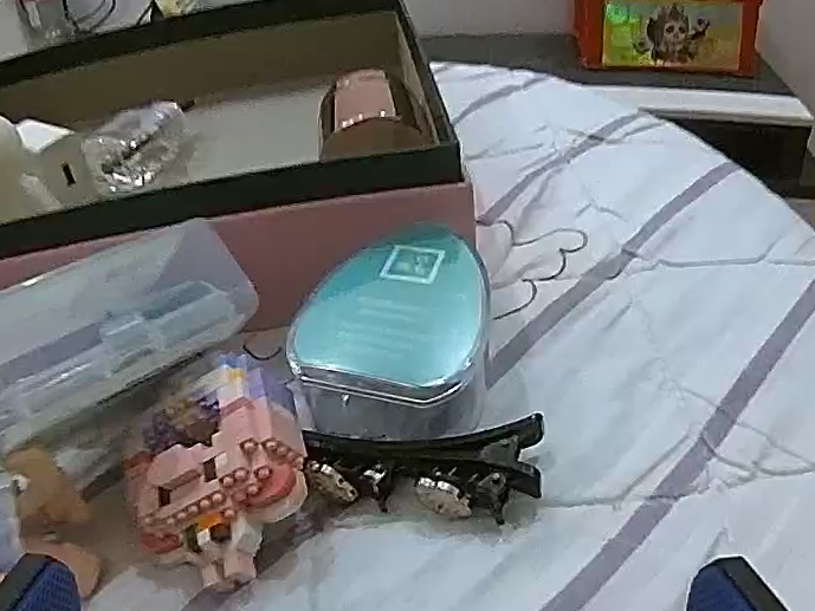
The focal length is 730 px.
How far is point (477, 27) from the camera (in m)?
1.346
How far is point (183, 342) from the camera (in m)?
0.191
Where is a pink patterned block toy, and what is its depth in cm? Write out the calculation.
Pixel: (218, 462)
Edge pixels: (160, 557), (275, 384)
Apparent size = √((275 - 160)² + (557 - 384)²) = 208 px
Physical size ≈ 5.5 cm
Depth = focal length × physical size / apparent size = 730 × 5.5 / 208 = 19.3 cm
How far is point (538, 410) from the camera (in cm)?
20.9
